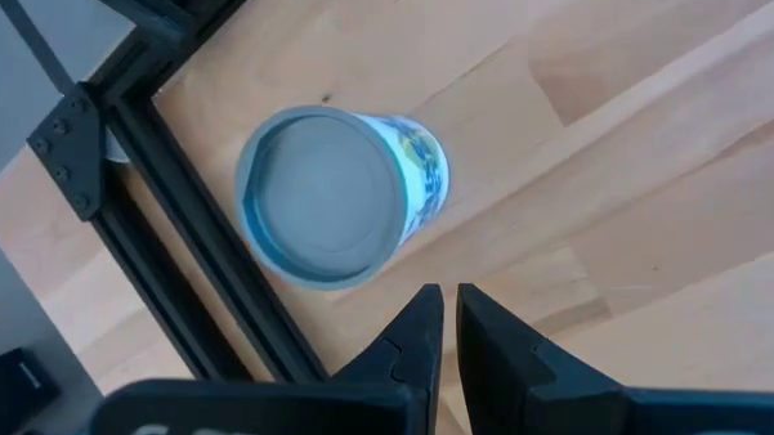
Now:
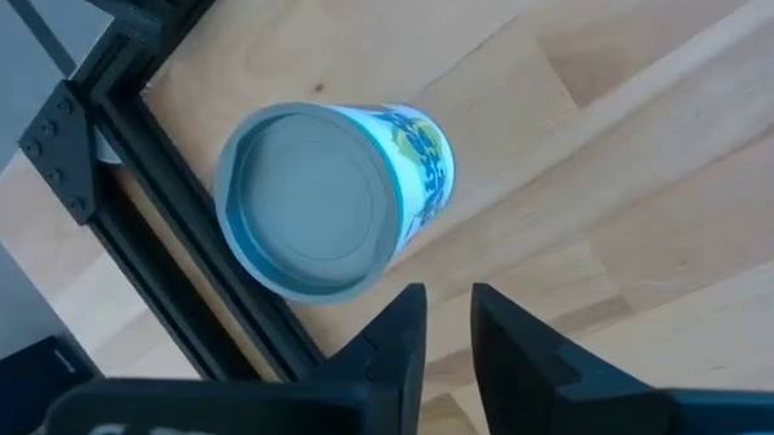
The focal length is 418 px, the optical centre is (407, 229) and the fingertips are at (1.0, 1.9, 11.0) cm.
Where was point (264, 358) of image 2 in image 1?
[259, 357]
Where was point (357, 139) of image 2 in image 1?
[371, 141]
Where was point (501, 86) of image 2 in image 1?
[495, 103]
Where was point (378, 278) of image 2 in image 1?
[381, 267]
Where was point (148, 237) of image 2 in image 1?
[148, 235]
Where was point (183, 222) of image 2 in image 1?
[186, 219]
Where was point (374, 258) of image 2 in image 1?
[378, 249]
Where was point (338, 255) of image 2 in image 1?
[344, 247]
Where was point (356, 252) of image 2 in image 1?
[361, 245]
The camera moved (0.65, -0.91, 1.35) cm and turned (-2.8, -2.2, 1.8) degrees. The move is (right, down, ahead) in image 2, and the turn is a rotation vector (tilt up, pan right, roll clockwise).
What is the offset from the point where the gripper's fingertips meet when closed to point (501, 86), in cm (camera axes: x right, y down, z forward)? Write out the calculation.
In image 1: (495, 103)
Lens distortion: small
Corrected for the turn = (495, 103) rotated by (2.8, 2.2, -1.8) degrees = (509, 76)
Disparity in y = 76 − 86 = -10 px
Pixels from centre = 76 − 229 = -153 px
Depth = (focal length × move down − pixels from centre × move ahead) ÷ disparity = (418 × (-0.91) − (-153) × 1.35) ÷ (-10) = (-380.38 − (-206.55)) ÷ (-10) = -173.83 ÷ (-10) = 17.4 cm
Right of the camera = (x − centre x) × depth ÷ focal length = (501 − 407) × 17.4 ÷ 418 = 3.9 cm
Down from the camera = (y − centre y) × depth ÷ focal length = (86 − 229) × 17.4 ÷ 418 = -6.0 cm
From the fingertips = (right, down, depth) − fingertips = (3.9, -6.0, 17.4) − (1.0, 1.9, 11.0) = (2.9, -7.9, 6.4) cm
If I closed now, would that point be between the fingertips? no
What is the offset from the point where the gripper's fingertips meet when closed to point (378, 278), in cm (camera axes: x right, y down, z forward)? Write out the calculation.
In image 1: (381, 267)
Lens distortion: small
Corrected for the turn = (381, 267) rotated by (2.8, 2.2, -1.8) degrees = (398, 247)
Disparity in y = 247 − 278 = -31 px
Pixels from centre = 247 − 229 = 18 px
Depth = (focal length × move down − pixels from centre × move ahead) ÷ disparity = (418 × (-0.91) − 18 × 1.35) ÷ (-31) = (-380.38 − 24.3) ÷ (-31) = -404.68 ÷ (-31) = 13.1 cm
Right of the camera = (x − centre x) × depth ÷ focal length = (378 − 407) × 13.1 ÷ 418 = -0.9 cm
Down from the camera = (y − centre y) × depth ÷ focal length = (278 − 229) × 13.1 ÷ 418 = 1.5 cm
From the fingertips = (right, down, depth) − fingertips = (-0.9, 1.5, 13.1) − (1.0, 1.9, 11.0) = (-1.9, -0.4, 2.1) cm
If I closed now, would that point be between the fingertips? no
